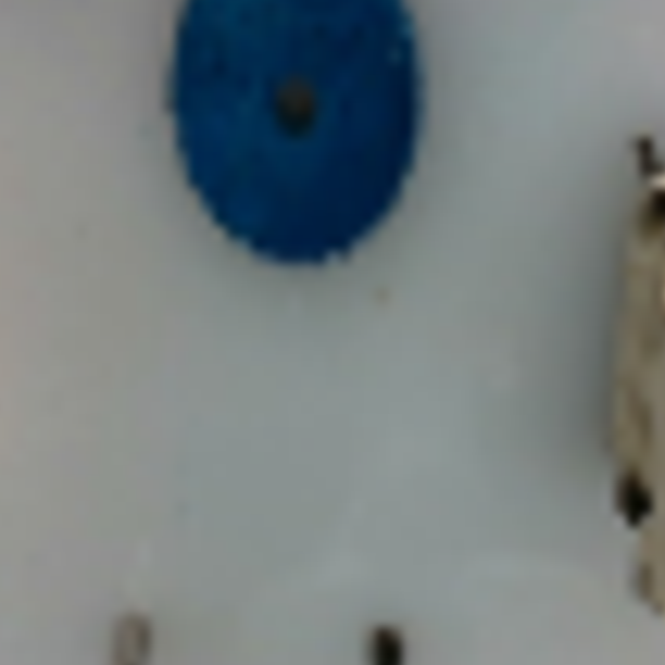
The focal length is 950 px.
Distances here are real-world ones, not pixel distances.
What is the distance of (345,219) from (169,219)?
7.2cm

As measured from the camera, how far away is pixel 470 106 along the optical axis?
0.303 metres

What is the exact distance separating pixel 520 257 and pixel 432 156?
0.046 m

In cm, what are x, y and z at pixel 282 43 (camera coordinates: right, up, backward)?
(-1.6, 9.2, -29.4)

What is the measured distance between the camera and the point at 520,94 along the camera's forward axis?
0.301 metres

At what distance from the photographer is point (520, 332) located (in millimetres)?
331

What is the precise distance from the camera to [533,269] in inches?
12.68

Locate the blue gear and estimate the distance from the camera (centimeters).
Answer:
(294, 81), 29.7 centimeters

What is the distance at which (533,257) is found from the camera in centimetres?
32.0

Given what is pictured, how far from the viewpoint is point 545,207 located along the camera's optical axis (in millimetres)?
313

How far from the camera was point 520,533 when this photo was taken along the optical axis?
0.358 m

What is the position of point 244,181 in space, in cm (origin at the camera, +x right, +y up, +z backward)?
(-2.9, 5.0, -31.3)

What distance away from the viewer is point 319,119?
0.986 feet
